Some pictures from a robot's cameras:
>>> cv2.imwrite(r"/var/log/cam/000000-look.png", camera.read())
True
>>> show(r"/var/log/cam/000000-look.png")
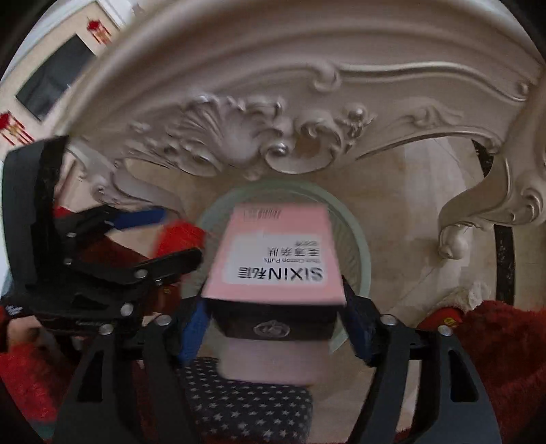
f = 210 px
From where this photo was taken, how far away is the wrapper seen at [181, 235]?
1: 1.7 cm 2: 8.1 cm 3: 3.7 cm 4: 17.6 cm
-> 4
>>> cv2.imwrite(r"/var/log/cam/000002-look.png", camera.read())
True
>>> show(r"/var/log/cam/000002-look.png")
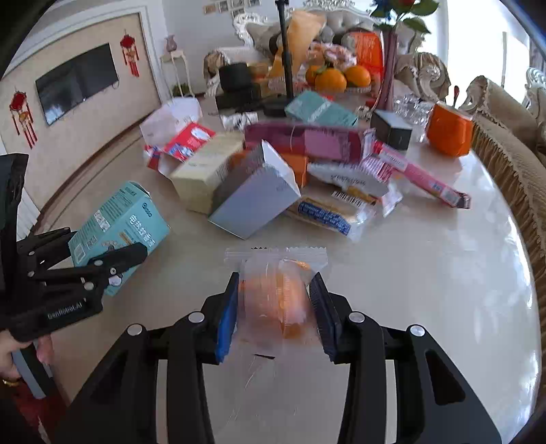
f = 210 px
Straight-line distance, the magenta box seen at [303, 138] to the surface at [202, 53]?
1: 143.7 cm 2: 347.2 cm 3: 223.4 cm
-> 2
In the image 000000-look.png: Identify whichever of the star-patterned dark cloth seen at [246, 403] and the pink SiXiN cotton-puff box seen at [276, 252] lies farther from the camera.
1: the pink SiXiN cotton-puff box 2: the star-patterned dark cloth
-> 2
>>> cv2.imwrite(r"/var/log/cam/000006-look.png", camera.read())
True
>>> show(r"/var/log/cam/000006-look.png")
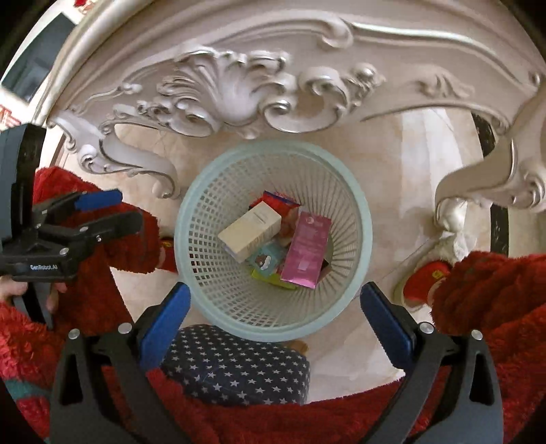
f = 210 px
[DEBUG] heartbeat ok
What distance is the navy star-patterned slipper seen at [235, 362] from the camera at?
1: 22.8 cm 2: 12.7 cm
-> 1
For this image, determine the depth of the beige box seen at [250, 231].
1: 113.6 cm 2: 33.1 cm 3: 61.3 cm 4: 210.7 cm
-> 2
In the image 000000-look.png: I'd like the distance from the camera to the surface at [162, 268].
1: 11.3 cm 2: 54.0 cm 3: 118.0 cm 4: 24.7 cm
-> 1
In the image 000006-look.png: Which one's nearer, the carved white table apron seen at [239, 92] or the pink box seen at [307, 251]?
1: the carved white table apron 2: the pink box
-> 1
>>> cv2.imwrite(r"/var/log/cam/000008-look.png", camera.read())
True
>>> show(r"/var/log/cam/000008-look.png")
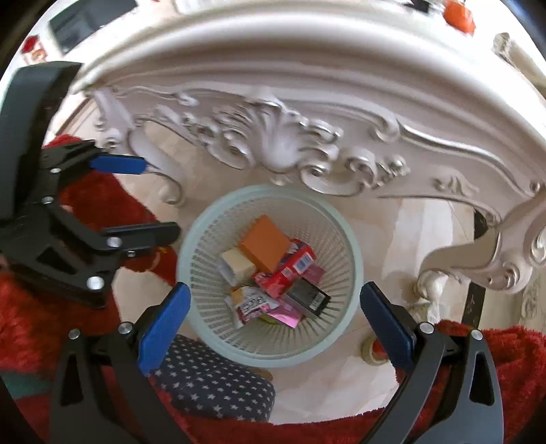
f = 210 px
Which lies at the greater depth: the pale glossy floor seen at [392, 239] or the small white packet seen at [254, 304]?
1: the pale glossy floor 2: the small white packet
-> 1
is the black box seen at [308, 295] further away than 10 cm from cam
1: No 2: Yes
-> 2
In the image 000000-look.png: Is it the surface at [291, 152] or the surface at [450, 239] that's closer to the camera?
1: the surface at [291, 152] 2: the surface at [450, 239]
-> 1
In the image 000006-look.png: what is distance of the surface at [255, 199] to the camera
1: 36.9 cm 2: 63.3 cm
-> 1
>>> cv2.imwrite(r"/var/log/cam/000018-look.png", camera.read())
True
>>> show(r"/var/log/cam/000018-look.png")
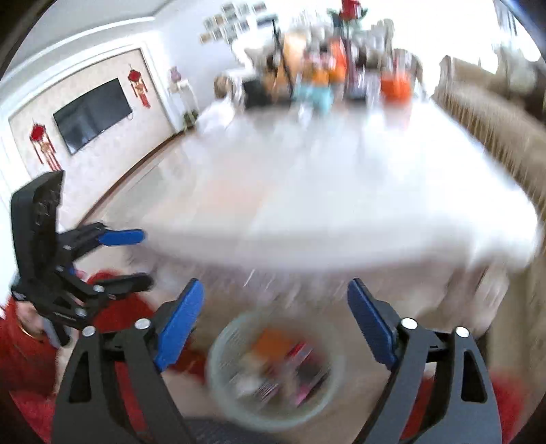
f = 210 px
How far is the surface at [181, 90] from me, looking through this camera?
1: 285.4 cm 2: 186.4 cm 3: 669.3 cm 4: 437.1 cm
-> 1
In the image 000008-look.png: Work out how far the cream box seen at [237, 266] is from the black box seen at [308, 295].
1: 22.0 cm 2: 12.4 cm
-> 2
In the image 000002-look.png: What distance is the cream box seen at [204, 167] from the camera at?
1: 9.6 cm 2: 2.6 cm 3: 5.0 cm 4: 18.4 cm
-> 4
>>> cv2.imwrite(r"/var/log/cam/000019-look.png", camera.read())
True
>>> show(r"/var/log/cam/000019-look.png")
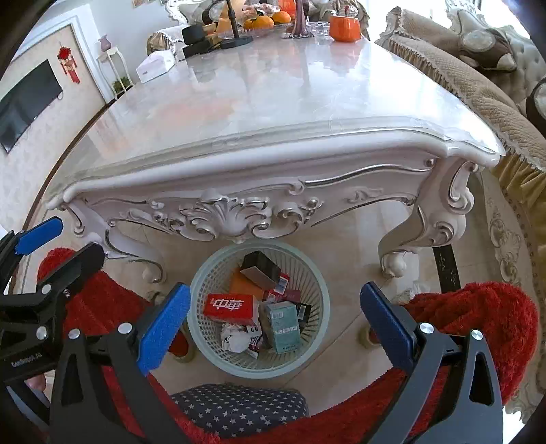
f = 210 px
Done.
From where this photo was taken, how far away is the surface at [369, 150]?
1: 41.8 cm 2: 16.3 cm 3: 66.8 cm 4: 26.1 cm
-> 2
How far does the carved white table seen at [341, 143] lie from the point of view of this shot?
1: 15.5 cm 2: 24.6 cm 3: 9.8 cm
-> 1
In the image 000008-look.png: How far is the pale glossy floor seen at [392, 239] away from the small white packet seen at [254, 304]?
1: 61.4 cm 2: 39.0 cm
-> 2
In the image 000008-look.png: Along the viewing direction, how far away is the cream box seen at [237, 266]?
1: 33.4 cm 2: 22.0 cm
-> 1
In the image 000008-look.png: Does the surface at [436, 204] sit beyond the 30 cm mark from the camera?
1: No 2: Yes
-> 2
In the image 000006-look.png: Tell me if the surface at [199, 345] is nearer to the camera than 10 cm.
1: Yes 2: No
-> 2
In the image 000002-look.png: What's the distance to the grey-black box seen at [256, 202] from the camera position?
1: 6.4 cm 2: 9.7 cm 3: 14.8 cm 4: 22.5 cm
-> 3
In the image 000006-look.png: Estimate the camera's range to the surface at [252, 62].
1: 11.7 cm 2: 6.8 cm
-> 1
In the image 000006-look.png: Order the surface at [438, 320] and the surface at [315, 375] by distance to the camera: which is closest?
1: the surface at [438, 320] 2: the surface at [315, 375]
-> 1
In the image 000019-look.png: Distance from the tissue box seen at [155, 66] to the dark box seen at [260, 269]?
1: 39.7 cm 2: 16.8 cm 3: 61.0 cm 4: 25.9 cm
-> 3
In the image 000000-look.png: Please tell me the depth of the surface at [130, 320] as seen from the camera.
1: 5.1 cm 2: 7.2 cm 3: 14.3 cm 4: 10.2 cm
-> 2
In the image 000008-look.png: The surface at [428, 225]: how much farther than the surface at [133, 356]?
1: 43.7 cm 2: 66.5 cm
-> 1
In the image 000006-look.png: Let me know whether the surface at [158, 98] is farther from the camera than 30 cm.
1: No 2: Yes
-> 1
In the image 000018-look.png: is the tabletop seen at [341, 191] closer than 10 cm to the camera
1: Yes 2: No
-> 2
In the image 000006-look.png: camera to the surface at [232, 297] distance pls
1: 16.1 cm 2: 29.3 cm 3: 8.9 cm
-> 2
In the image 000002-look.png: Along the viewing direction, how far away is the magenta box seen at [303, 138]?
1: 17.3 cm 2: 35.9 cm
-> 1
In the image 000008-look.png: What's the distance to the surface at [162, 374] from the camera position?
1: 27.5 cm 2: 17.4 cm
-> 2
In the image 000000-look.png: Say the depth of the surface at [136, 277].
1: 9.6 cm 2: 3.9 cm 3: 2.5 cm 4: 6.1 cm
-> 1
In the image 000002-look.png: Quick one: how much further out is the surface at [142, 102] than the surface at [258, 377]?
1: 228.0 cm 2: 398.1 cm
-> 1
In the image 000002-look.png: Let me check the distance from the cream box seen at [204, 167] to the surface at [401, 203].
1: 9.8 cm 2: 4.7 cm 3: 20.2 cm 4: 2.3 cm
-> 3
